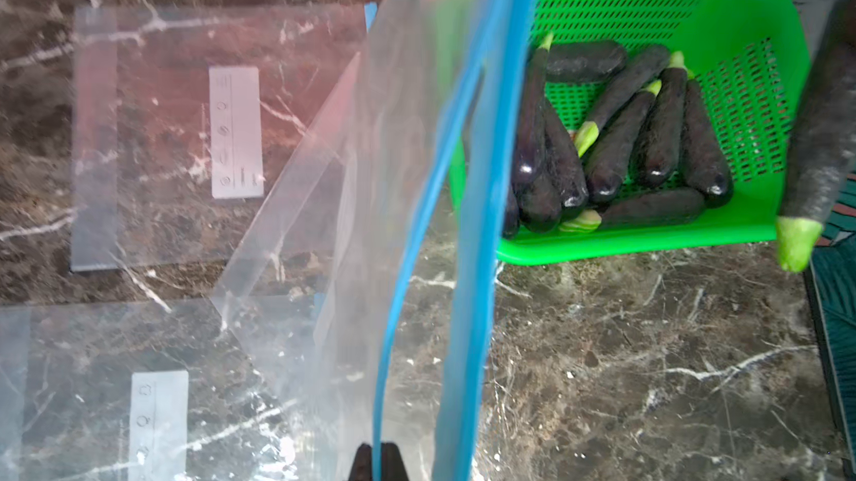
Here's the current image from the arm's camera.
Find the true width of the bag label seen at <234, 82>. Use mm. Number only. 54
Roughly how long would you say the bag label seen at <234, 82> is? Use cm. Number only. 14.0
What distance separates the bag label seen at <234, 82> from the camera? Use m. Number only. 0.382
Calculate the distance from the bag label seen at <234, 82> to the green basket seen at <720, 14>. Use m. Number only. 0.541
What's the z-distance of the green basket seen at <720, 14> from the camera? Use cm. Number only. 37.9
